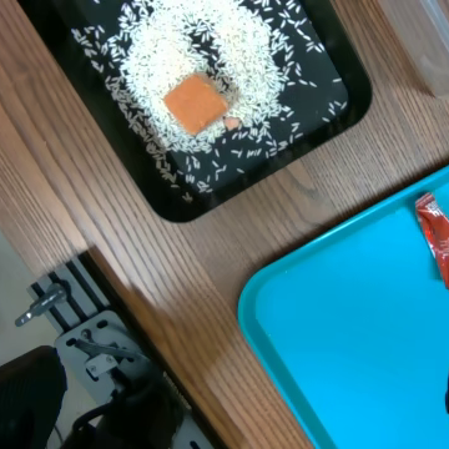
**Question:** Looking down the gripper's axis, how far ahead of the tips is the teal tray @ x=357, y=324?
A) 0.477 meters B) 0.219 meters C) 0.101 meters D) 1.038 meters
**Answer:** B

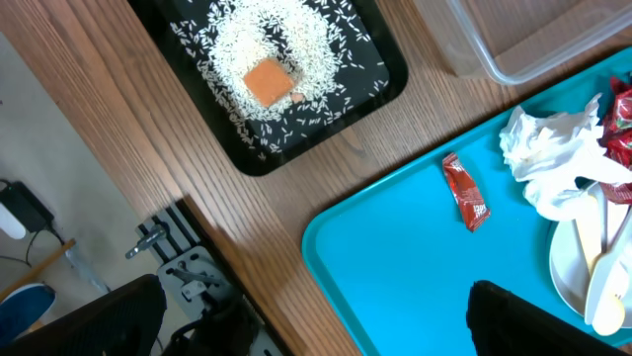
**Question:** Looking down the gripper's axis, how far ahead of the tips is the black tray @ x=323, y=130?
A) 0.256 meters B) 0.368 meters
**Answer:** A

